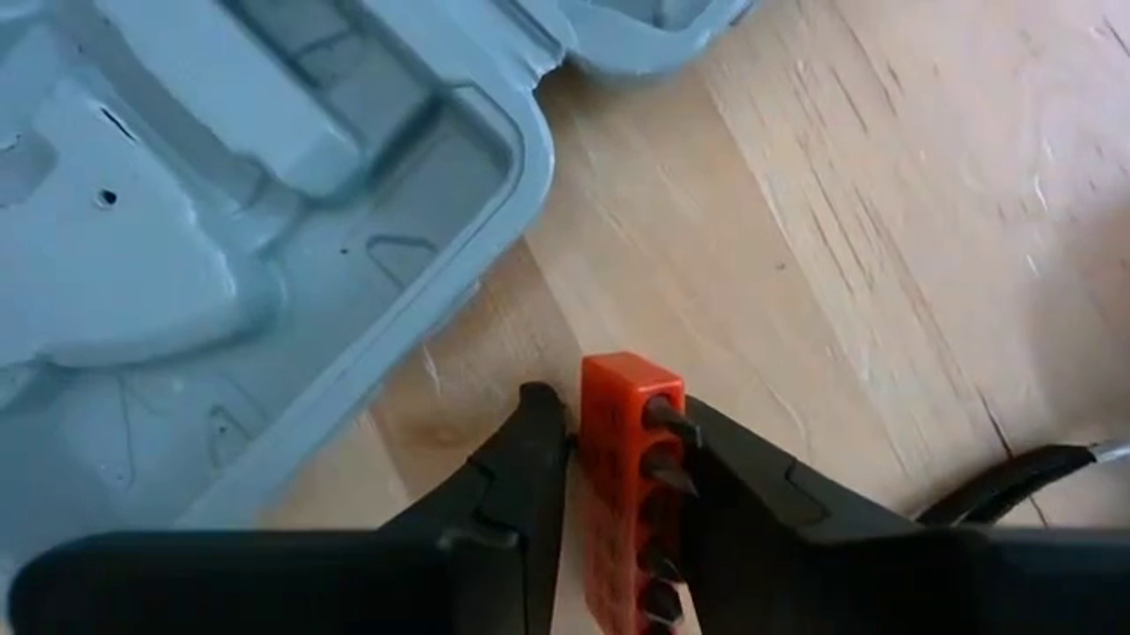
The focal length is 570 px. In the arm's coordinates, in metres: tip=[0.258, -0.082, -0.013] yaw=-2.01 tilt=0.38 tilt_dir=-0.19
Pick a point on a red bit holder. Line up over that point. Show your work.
Red bit holder: at (638, 431)
Going straight down, the gripper lands at: (620, 415)
Error right in the image ≈ 0.003 m
Error up in the image ≈ 0.000 m
Image right, in the arm's axes = (cos(yaw), sin(yaw)) = (cos(-2.01), sin(-2.01)) = (-0.425, -0.905)
Image up, in the arm's axes = (-sin(yaw), cos(yaw)) = (0.905, -0.425)
Move = error right × image right + error up × image up = 0.003 × (-0.425, -0.905) + 0.000 × (0.905, -0.425) = (-0.001, -0.003) m
Target = tip + move = (0.258, -0.082) + (-0.001, -0.003) = (0.257, -0.085) m
Distance to move = √((-0.001)² + (-0.003)²) = 0.003 m
Lined up to begin with (within 0.02 m)? 0.003 < 0.02, so yes
